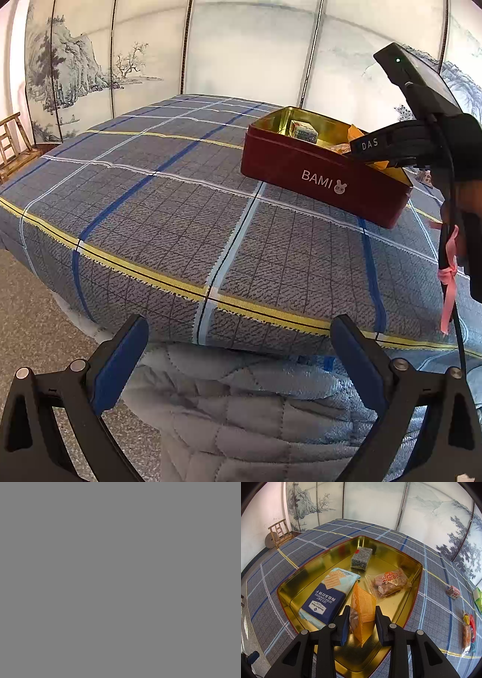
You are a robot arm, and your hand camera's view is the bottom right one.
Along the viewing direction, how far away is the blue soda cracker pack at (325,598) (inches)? 5.5 inches
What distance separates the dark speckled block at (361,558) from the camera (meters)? 0.196 meters
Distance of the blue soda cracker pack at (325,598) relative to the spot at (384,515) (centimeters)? 68.7 centimeters
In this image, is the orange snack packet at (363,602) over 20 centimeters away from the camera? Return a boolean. false
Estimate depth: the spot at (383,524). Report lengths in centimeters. 58.1 centimeters
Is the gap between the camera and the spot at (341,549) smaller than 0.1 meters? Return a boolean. false
